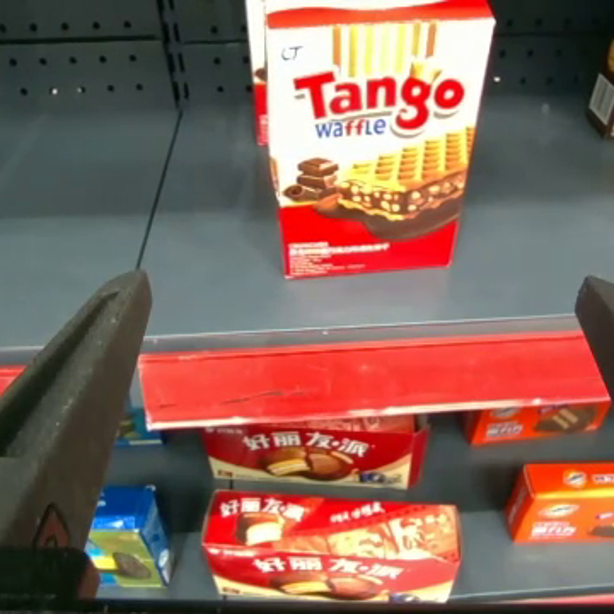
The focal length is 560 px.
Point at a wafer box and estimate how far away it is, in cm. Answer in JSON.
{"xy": [377, 62], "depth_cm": 23.9}
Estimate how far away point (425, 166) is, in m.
0.275
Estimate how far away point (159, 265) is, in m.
0.320
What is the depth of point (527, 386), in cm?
29.1
